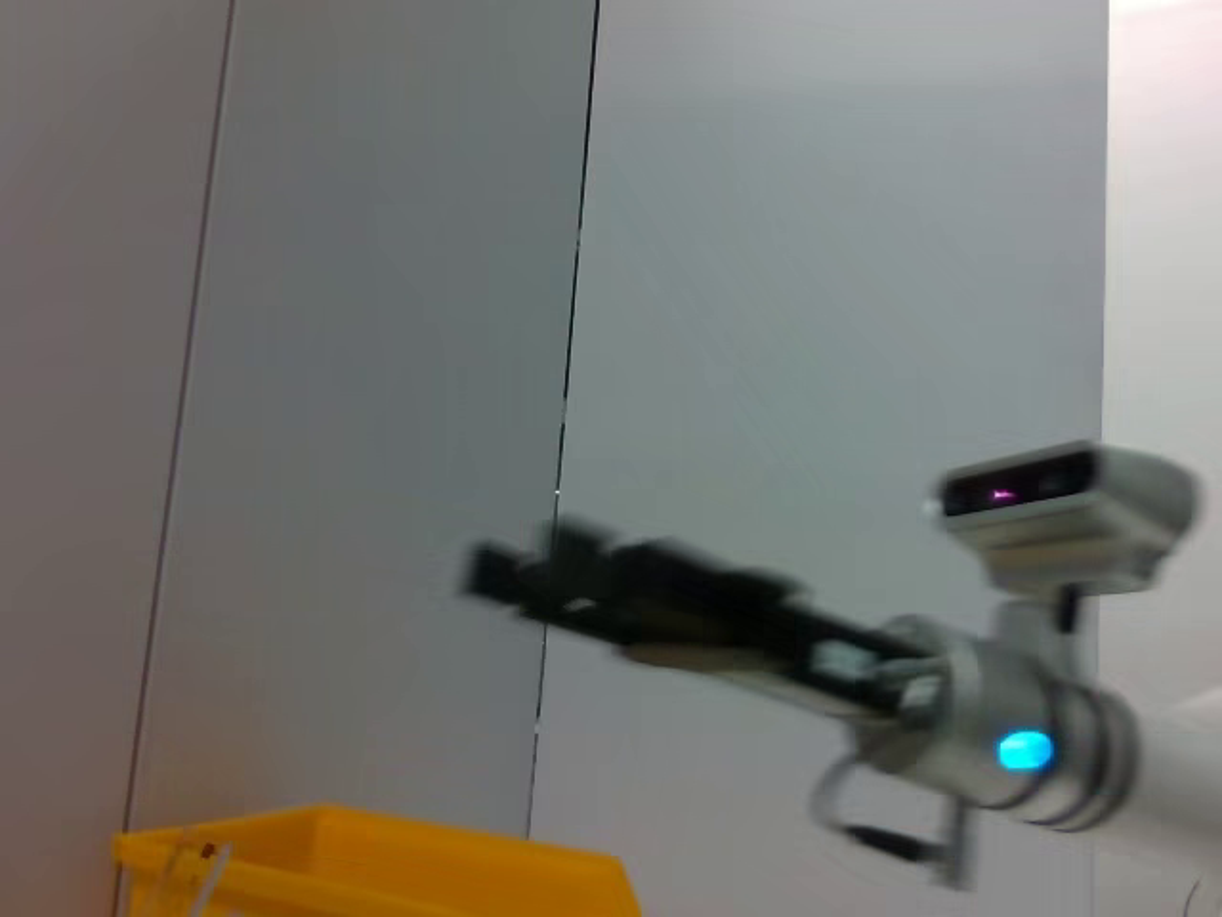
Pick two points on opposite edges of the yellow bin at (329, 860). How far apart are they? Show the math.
True size ≈ 22.5 cm
Edge pixels: (117, 861), (617, 861)
Size in pixels = 617 - 117 = 500 px
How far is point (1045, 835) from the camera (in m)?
0.77
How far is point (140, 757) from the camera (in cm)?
56.0
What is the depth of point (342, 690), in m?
0.70
